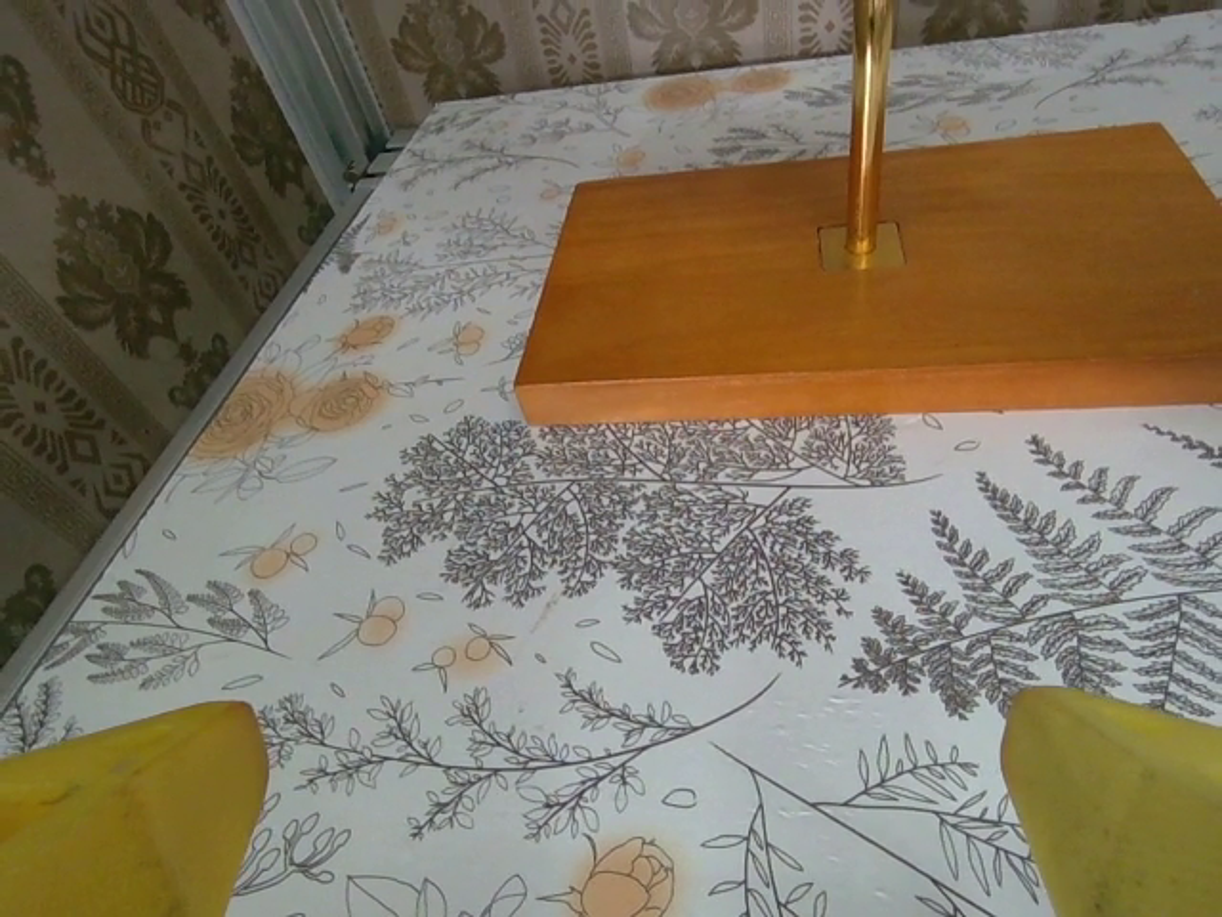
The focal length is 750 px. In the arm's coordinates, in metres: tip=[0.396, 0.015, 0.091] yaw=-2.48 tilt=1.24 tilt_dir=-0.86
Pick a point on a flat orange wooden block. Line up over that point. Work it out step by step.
Flat orange wooden block: pixel (879, 277)
Where the gripper would land: (692, 892)
Gap right in the image: about 0.073 m
Gap up in the image: about 0.159 m
Image right, in the arm's axes = (cos(yaw), sin(yaw)) = (cos(-2.48), sin(-2.48)) = (-0.789, -0.614)
Image up, in the arm's axes = (-sin(yaw), cos(yaw)) = (0.614, -0.789)
Move = gap right * image right + gap up * image up = 0.073 * (-0.789, -0.614) + 0.159 * (0.614, -0.789) = (0.040, -0.170) m
New position = tip + move = (0.396, 0.015) + (0.040, -0.170) = (0.436, -0.155) m
Distance to move = sqrt(0.040^2 + (-0.170)^2) = 0.175 m
Lined up before moving (within 0.02 m)? 0.175 >= 0.02, so no
